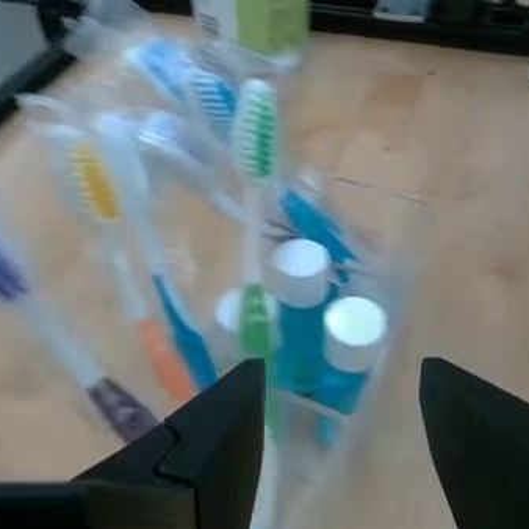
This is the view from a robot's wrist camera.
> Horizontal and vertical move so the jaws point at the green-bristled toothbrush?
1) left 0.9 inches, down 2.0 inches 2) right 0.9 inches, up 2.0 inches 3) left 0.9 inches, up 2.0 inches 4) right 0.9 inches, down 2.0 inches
3
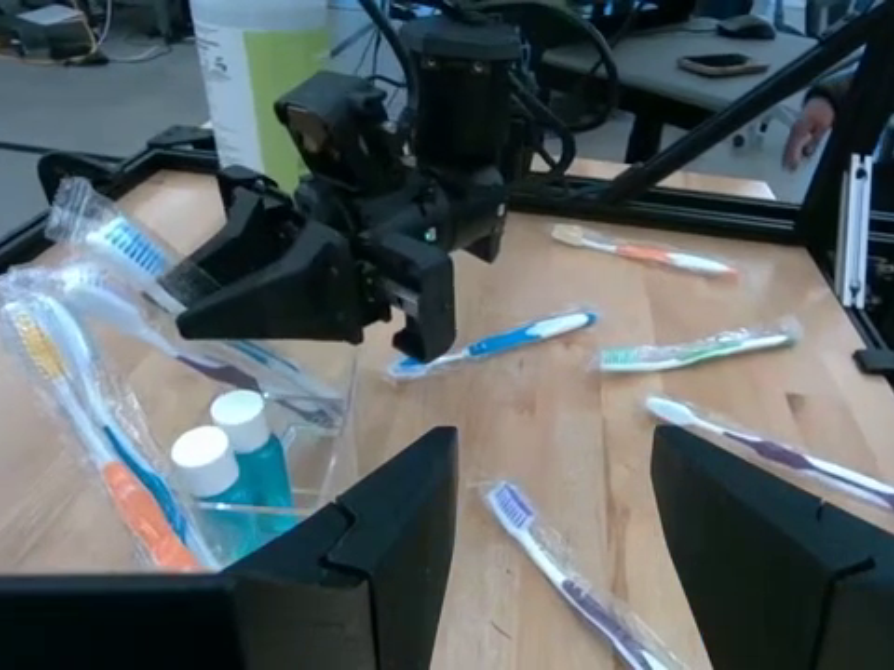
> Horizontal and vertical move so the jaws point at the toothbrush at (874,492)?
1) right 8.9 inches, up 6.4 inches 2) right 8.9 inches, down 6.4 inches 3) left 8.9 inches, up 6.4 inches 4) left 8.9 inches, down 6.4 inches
2
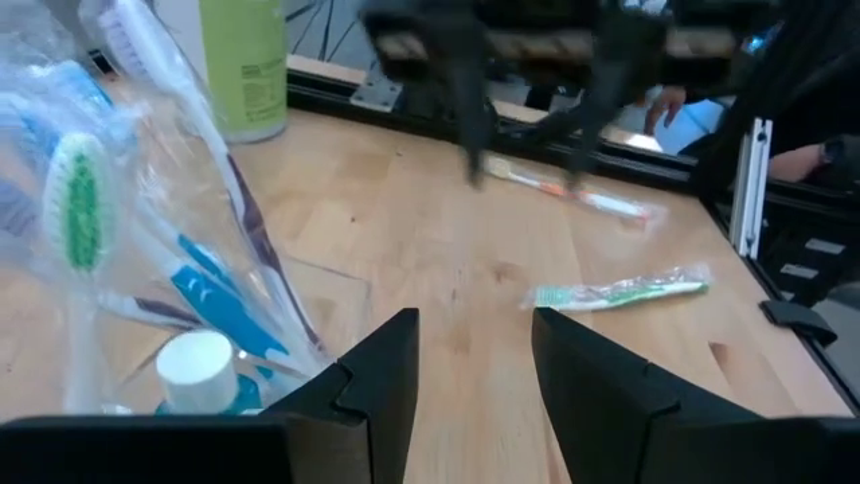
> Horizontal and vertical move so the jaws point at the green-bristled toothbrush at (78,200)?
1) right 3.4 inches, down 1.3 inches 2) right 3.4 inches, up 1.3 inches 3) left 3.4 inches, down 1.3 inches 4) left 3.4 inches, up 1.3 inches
4
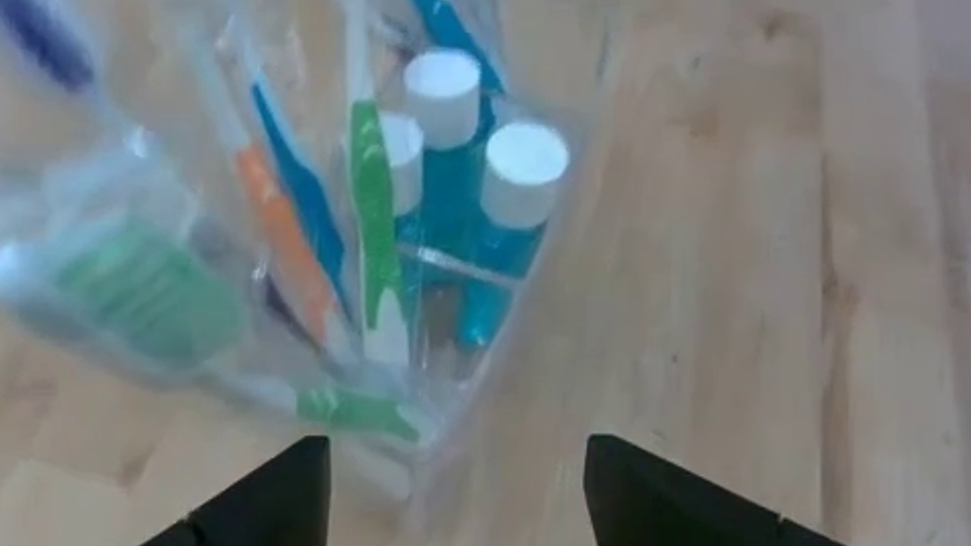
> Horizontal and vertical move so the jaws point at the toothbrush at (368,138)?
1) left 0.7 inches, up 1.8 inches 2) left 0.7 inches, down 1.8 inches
1
